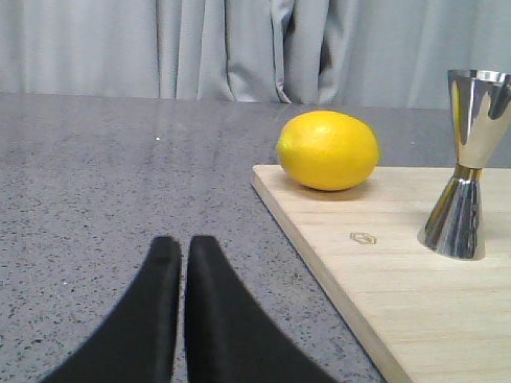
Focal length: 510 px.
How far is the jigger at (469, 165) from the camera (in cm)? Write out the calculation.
Physical span ~ 12.2 cm
Edges: (452, 258), (487, 71)
Span in the image = sqrt((487 - 452)**2 + (258 - 71)**2) = 190 px
Distance from the camera = focal length * physical span / span in the image = 510 * 12.2 / 190 = 32.7 cm
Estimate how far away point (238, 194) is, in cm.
44.9
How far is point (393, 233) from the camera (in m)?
0.358
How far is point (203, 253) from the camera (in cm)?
10.3
